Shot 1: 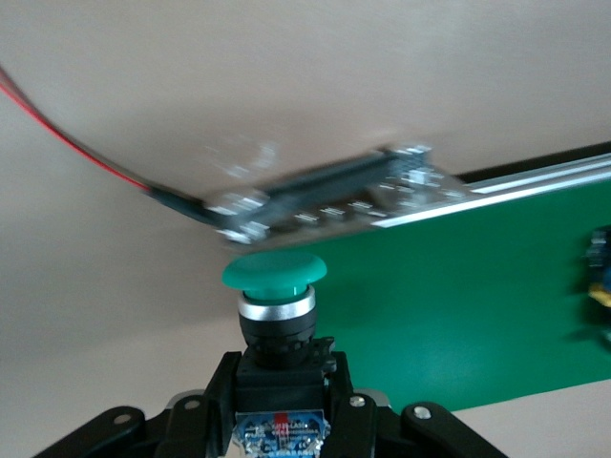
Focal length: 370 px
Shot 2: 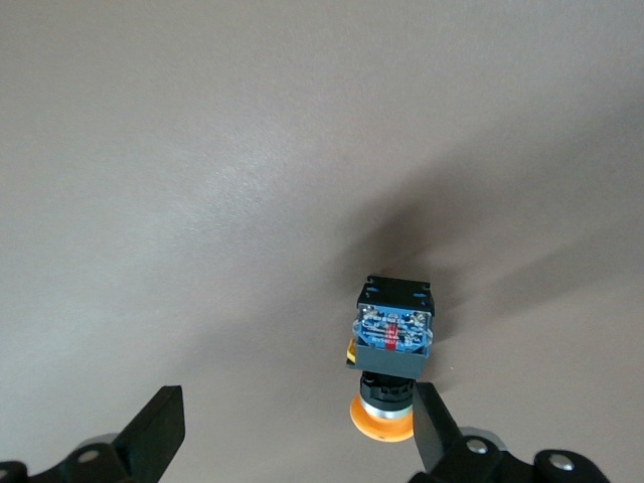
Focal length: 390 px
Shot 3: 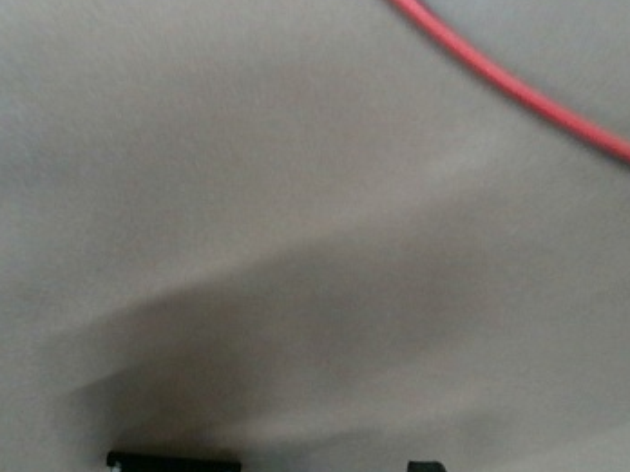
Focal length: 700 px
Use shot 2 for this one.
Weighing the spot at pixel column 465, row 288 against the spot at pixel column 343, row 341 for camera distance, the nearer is the spot at pixel column 465, row 288.
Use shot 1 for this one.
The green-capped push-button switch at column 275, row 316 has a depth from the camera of 12.9 centimetres.
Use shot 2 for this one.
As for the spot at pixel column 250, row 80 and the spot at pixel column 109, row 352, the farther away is the spot at pixel column 109, row 352.
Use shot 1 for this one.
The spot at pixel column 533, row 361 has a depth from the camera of 23.4 centimetres.
